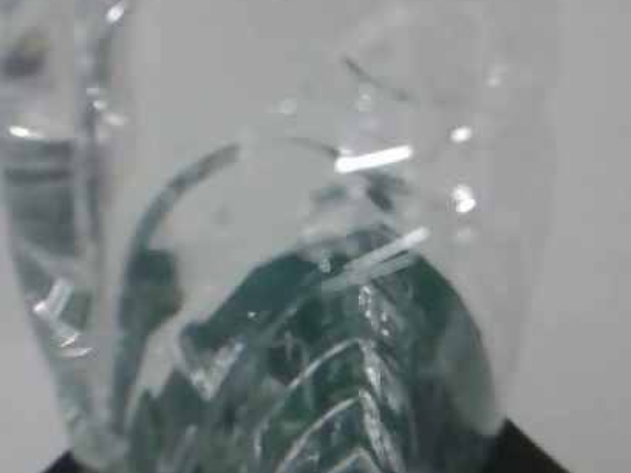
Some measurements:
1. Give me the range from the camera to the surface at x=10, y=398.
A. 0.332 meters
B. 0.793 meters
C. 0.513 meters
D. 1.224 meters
A
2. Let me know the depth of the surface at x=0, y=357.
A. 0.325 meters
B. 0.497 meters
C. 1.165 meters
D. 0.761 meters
A
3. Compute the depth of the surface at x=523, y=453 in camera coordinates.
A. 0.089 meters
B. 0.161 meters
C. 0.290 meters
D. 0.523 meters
A
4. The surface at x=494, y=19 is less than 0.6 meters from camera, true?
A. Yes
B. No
A
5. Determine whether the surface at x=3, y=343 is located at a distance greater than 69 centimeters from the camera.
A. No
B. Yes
A
